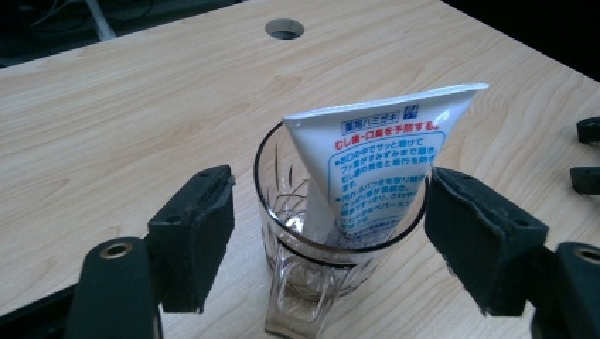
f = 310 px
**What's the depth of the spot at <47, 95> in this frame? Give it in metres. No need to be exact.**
It's about 0.28 m away.

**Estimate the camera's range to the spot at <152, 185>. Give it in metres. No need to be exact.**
That's 0.24 m.

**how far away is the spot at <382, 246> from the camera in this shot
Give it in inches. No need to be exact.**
5 in, roughly.

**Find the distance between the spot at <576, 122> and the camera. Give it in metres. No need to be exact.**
Its depth is about 0.32 m.

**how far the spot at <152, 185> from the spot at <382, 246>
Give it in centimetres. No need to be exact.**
They're about 19 cm apart.

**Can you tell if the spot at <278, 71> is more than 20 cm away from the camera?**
Yes

